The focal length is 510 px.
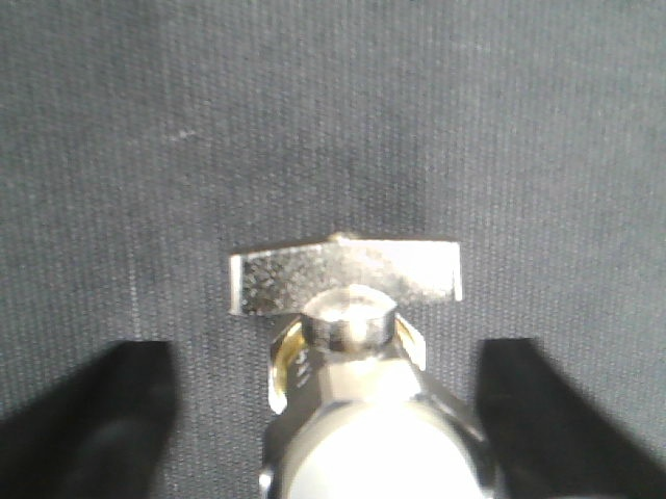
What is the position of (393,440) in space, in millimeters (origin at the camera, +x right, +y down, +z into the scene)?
(12, 36, 86)

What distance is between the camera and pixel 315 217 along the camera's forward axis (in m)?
0.15

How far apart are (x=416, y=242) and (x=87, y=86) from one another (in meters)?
0.09

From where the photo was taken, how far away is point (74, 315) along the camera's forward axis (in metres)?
0.15

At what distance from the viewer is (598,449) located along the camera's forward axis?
73 mm

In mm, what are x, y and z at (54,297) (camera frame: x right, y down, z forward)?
(-75, 20, 145)

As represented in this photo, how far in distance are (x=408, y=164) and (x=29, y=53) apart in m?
0.10

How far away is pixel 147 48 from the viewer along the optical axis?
13.2 centimetres

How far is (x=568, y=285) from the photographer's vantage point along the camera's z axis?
6.92 inches

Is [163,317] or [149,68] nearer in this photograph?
[149,68]

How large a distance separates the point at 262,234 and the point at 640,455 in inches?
4.33

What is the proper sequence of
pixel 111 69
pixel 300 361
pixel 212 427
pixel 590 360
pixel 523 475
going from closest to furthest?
pixel 523 475 < pixel 300 361 < pixel 111 69 < pixel 212 427 < pixel 590 360

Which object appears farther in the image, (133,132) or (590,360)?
(590,360)

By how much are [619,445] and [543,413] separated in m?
0.01

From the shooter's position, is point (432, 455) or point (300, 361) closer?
point (432, 455)

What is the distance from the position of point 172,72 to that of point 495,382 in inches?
4.17

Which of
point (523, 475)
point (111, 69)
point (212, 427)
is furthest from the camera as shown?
point (212, 427)

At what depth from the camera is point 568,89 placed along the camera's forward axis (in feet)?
0.48

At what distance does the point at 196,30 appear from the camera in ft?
0.44

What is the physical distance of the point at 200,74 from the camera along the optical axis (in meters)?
0.14

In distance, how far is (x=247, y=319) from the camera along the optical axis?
0.16m

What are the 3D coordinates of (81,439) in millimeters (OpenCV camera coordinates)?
(-36, 32, 77)

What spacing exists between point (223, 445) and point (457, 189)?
0.10m
